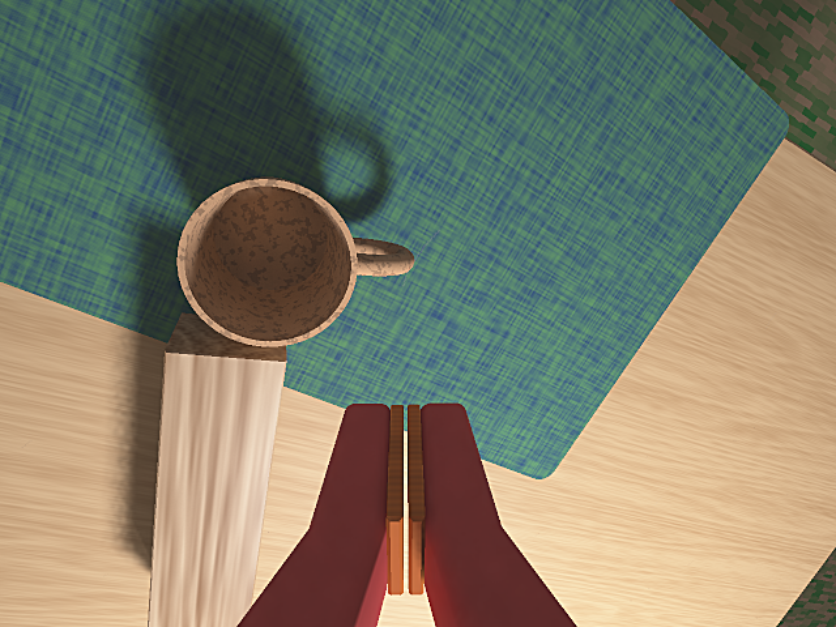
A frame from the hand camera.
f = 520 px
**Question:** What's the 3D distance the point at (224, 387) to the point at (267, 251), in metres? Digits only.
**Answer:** 0.072

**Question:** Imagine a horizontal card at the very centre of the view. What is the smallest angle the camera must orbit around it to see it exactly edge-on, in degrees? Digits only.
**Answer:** 65

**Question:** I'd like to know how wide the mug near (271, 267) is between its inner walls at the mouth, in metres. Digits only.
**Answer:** 0.066

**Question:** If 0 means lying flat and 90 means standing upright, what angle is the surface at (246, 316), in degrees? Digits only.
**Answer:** 84

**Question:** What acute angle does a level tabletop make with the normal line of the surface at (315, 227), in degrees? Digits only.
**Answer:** 90

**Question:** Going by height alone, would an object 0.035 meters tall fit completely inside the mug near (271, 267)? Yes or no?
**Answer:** yes

